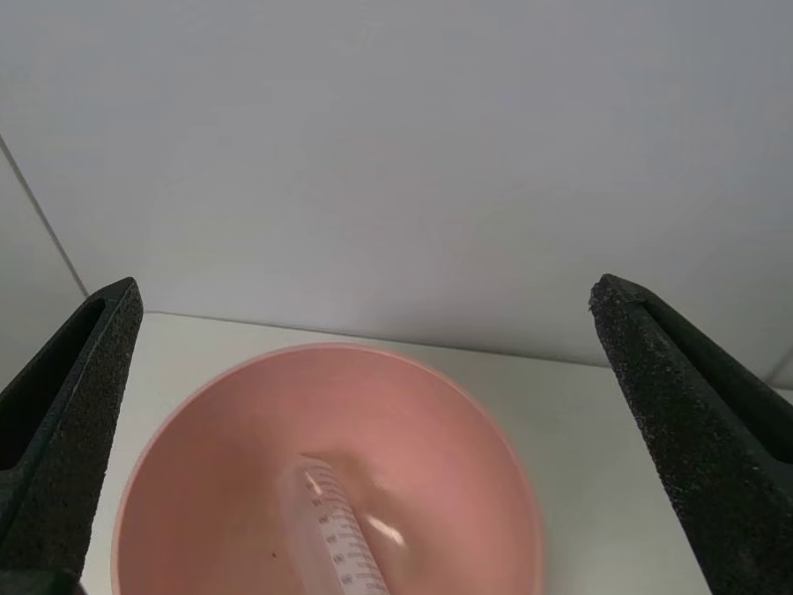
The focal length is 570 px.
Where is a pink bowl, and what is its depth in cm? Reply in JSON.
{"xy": [205, 457], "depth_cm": 24.6}
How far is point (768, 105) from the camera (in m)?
0.201
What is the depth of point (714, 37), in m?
0.188
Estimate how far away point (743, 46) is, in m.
0.188
